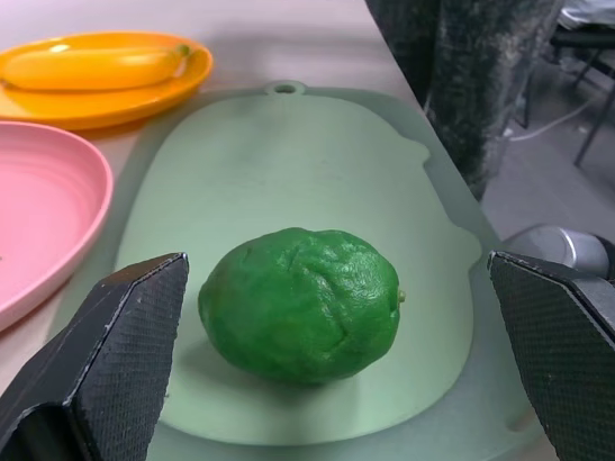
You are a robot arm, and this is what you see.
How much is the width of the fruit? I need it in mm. 66
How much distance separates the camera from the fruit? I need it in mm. 134
